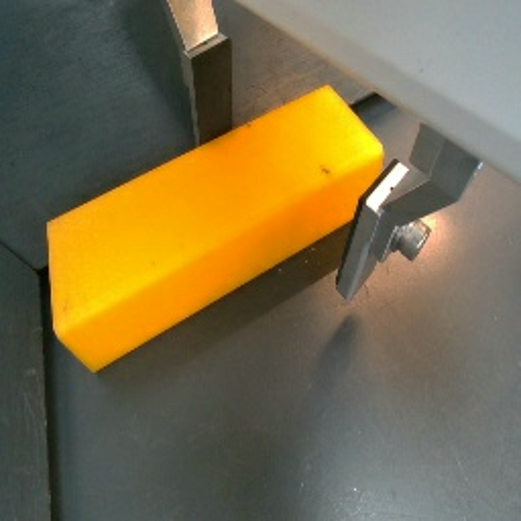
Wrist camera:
Q1. Can you estimate how long the block is?
Options: 1 inch | 6 inches | 2 inches | 4 inches
A1. 6 inches

Q2. Give me the range from the camera to the block.
Options: 3 inches | 5 inches
A2. 5 inches

